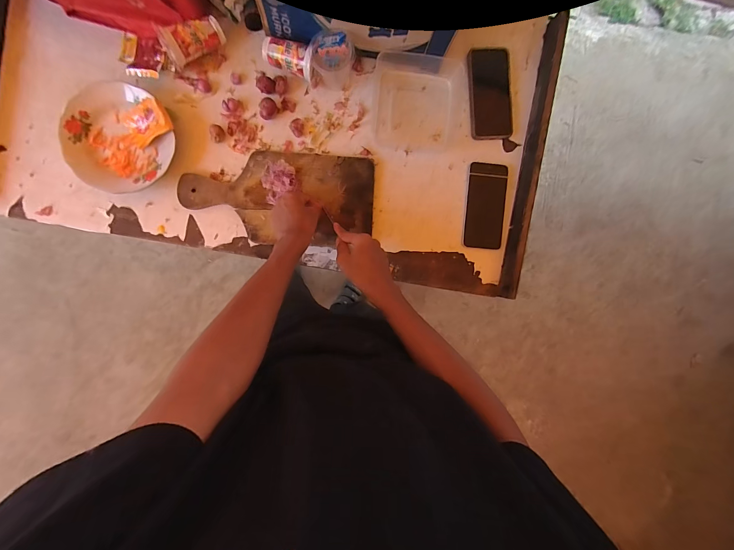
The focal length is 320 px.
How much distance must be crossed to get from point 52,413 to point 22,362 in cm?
37.9

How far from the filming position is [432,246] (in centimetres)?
62.4

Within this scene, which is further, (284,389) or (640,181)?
(640,181)

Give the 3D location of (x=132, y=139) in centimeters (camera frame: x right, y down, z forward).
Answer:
(-41.7, -24.0, 57.0)

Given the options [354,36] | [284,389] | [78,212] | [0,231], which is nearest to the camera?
[284,389]

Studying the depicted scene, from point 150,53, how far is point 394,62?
1.418ft

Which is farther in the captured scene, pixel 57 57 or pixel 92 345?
pixel 92 345

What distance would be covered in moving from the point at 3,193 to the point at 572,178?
1816 mm

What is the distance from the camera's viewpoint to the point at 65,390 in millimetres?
1325

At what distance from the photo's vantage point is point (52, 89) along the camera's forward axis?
568 millimetres

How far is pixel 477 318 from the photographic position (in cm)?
143.3

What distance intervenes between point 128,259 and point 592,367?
6.751 feet

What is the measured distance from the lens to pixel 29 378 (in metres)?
1.263

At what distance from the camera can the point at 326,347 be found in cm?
38.2

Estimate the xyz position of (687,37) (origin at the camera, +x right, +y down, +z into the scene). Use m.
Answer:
(1.468, -1.091, 1.472)

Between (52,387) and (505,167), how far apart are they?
181.1 cm

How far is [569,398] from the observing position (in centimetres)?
153.2

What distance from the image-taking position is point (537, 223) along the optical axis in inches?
58.18

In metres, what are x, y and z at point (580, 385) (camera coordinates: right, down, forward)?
(1.002, 0.518, 1.504)

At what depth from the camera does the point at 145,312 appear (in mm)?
1307

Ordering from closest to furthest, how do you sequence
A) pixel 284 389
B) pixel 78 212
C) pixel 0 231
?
pixel 284 389 < pixel 78 212 < pixel 0 231

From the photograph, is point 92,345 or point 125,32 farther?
point 92,345

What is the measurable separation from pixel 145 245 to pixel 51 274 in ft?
1.596
